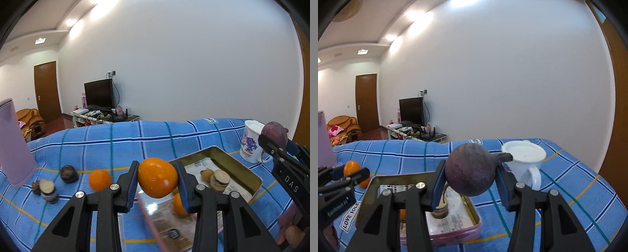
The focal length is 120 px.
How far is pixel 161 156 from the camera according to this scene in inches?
11.24

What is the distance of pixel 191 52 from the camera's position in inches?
37.05

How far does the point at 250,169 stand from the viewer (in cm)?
22.3

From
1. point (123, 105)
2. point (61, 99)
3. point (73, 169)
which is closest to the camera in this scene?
point (73, 169)

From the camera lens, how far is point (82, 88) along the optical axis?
210.4 cm

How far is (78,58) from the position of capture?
1834mm

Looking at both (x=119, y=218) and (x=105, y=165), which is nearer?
(x=119, y=218)

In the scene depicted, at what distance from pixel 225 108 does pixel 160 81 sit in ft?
2.480

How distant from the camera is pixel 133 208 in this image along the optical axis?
0.166 metres

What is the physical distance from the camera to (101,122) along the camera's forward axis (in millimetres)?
1440

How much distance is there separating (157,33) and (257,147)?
142.5cm

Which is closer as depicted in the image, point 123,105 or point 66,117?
point 123,105

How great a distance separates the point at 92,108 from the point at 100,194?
2173 mm

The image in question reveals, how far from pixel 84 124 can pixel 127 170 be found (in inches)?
78.24

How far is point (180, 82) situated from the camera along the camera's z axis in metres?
1.147

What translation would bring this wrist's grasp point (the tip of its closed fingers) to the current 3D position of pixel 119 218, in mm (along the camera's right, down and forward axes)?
(-57, 95, 13)

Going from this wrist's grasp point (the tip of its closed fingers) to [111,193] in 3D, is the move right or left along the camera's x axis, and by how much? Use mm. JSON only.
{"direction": "left", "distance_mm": 29}

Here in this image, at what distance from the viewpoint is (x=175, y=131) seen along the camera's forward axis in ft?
1.037

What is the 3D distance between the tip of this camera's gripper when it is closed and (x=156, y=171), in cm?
3.8

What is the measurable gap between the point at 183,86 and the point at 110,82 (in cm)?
99.9

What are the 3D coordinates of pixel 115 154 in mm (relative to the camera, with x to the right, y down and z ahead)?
(-98, 49, 270)

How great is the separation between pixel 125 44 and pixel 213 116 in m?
1.437

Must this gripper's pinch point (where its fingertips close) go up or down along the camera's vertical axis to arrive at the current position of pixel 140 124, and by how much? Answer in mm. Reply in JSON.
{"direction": "up", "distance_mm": 58}

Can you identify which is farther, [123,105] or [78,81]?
[78,81]

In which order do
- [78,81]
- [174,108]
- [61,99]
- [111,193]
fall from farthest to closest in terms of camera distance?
[61,99] > [78,81] > [174,108] > [111,193]

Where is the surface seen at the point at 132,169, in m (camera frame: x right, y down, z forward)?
(-0.021, 0.031, 0.099)

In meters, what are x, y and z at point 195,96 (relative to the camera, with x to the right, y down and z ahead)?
(0.404, -0.380, 1.120)
